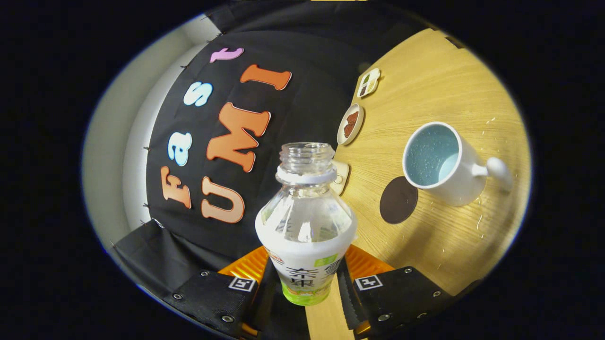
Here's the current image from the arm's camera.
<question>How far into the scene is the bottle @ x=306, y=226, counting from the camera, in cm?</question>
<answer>The depth of the bottle @ x=306, y=226 is 7.5 cm.</answer>
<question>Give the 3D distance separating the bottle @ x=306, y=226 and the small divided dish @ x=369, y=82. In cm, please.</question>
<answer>Going straight from the bottle @ x=306, y=226 to the small divided dish @ x=369, y=82 covers 72.4 cm.</answer>
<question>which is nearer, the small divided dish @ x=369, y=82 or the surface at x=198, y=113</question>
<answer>The nearer to the camera, of the small divided dish @ x=369, y=82 and the surface at x=198, y=113, is the small divided dish @ x=369, y=82.</answer>
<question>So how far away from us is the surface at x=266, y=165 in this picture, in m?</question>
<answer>From the lens, the surface at x=266, y=165 is about 0.748 m away.</answer>
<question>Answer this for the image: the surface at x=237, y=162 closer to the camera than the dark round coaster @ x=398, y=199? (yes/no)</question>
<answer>No</answer>
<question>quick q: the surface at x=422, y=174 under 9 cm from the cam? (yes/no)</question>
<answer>No</answer>
